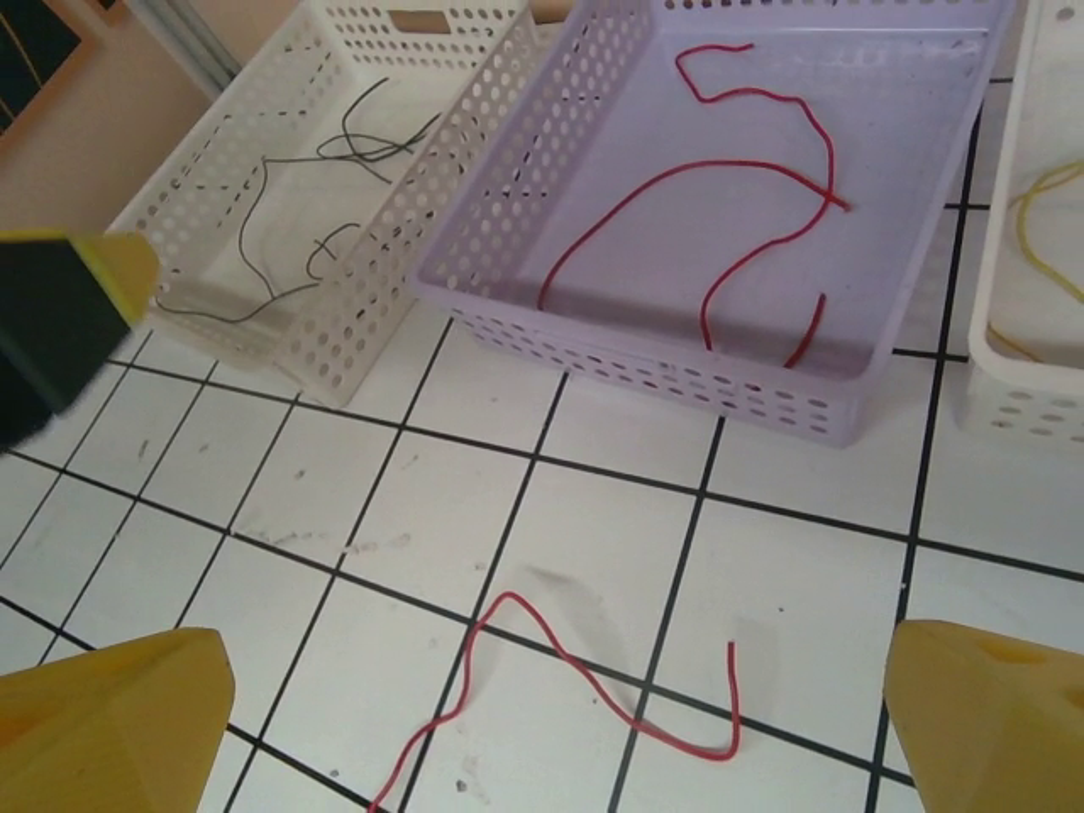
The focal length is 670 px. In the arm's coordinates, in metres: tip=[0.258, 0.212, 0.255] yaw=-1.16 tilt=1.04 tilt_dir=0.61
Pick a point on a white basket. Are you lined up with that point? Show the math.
White basket: at (1022, 398)
Spot straight below the gripper: (741, 765)
Error right in the picture ≈ 0.137 m
Error up in the picture ≈ 0.124 m
Picture right, in the arm's axes = (cos(yaw), sin(yaw)) = (cos(-1.16), sin(-1.16)) = (0.399, -0.917)
Picture up, in the arm's axes = (-sin(yaw), cos(yaw)) = (0.917, 0.399)
Move = error right × picture right + error up × picture up = 0.137 × (0.399, -0.917) + 0.124 × (0.917, 0.399) = (0.168, -0.076) m
Target = tip + move = (0.258, 0.212) + (0.168, -0.076) = (0.426, 0.136) m
Length of the move = √(0.168² + (-0.076)²) = 0.184 m
Lined up (within 0.02 m)? 0.184 ≥ 0.02, so no
